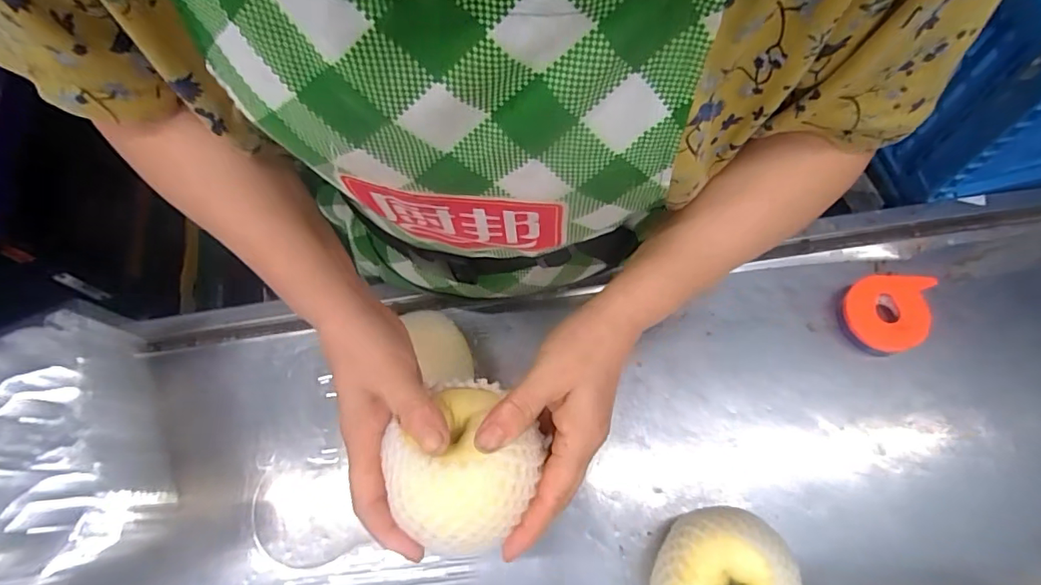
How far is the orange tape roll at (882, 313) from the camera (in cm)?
47.6
